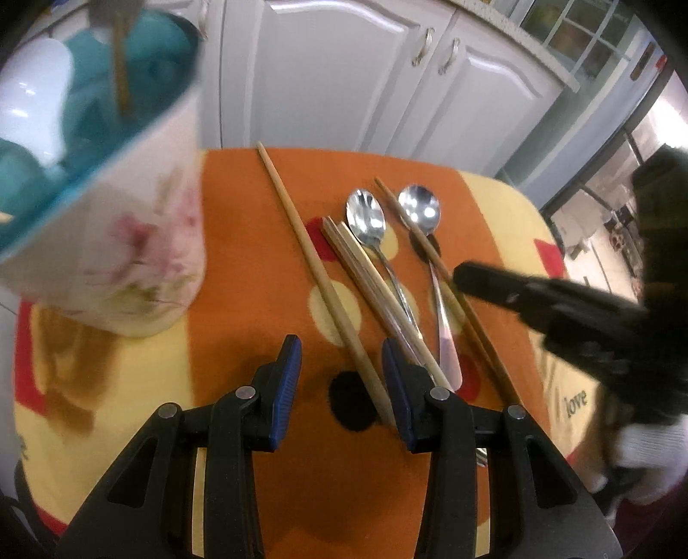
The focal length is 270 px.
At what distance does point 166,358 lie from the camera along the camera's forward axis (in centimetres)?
12.1

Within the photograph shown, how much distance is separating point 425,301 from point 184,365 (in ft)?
0.513

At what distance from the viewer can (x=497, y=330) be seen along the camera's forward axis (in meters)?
0.182

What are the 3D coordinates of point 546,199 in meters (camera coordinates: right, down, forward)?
(0.662, -0.264, 0.635)

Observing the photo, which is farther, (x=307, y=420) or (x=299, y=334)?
(x=299, y=334)

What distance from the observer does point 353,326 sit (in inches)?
6.06

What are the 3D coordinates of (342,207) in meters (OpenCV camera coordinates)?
(0.001, -0.057, 0.197)

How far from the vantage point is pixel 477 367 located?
16.3cm

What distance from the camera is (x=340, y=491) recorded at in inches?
4.38

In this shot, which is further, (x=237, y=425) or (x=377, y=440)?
(x=377, y=440)

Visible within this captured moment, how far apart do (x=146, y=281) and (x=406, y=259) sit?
0.163 metres

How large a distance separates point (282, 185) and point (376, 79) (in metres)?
0.479

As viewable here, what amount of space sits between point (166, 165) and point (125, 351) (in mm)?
119

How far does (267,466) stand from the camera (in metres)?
0.110

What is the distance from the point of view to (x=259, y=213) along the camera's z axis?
17.7 cm

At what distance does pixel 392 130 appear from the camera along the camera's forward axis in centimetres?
60.0

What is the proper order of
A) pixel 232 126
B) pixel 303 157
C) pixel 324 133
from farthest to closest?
1. pixel 324 133
2. pixel 232 126
3. pixel 303 157
